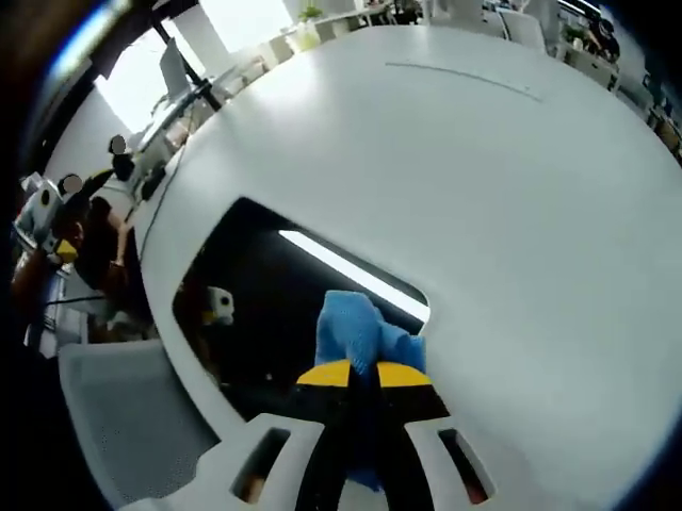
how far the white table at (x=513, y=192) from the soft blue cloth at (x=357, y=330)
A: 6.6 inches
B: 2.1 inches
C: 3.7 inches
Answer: A
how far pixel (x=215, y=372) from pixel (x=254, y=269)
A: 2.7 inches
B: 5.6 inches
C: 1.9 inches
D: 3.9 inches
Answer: D
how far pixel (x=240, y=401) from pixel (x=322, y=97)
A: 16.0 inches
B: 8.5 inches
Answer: A
